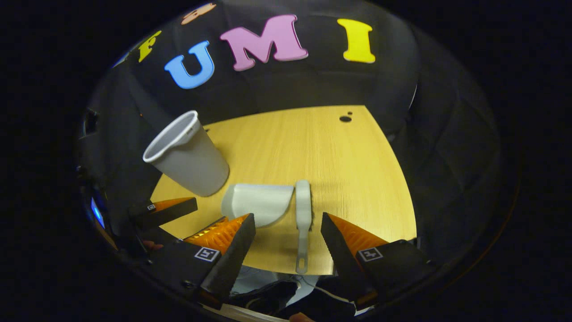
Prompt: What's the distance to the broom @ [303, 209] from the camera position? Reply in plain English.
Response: Close to 313 mm.

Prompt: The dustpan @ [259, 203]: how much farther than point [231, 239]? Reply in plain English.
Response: My estimate is 285 mm.

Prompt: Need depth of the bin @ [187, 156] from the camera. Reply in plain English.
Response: Estimated at 288 mm.

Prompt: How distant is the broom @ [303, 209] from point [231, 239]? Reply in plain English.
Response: It comes to 238 mm.

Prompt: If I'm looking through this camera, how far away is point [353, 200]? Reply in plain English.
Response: I'd say 342 mm.

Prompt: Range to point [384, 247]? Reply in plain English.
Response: It's about 63 mm away.

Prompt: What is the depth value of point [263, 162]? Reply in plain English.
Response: Somewhere near 485 mm.

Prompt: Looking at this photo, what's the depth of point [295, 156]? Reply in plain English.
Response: I'd estimate 479 mm.

